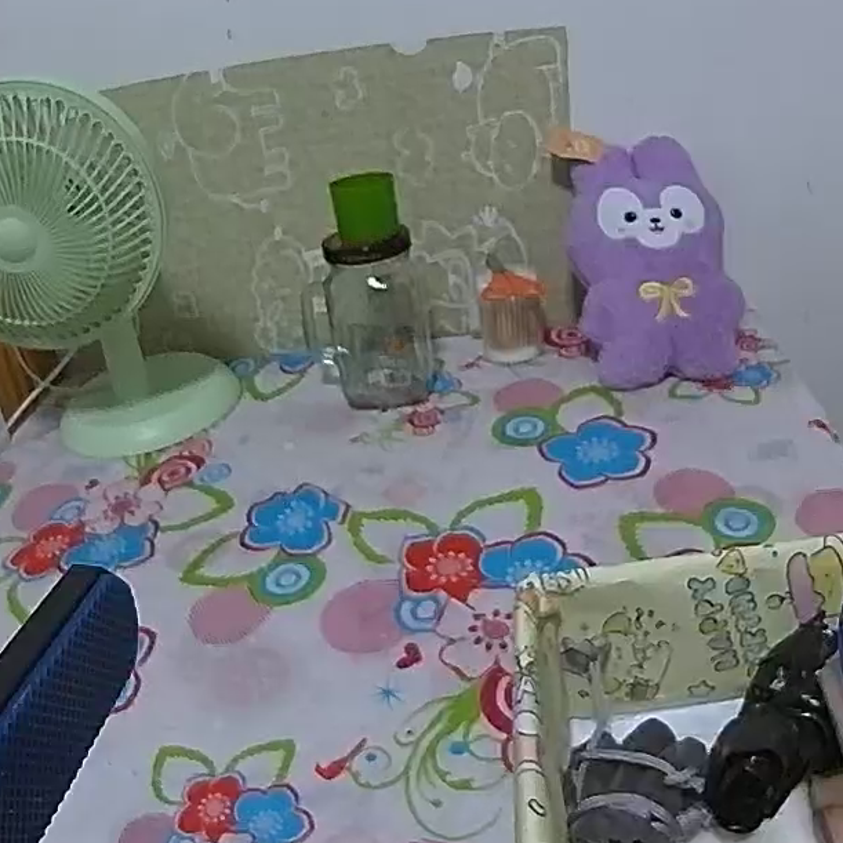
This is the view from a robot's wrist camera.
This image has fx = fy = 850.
To reach where the box seen at (x=687, y=629) sits, must the purple plush toy seen at (x=665, y=305) move closer to the camera or farther from the camera?
closer
Estimate the width of the purple plush toy seen at (x=665, y=305): is it below 90 millimeters?
no
Where is the purple plush toy seen at (x=665, y=305) vertically in the frame compared to the box seen at (x=687, y=629), up or down?
up
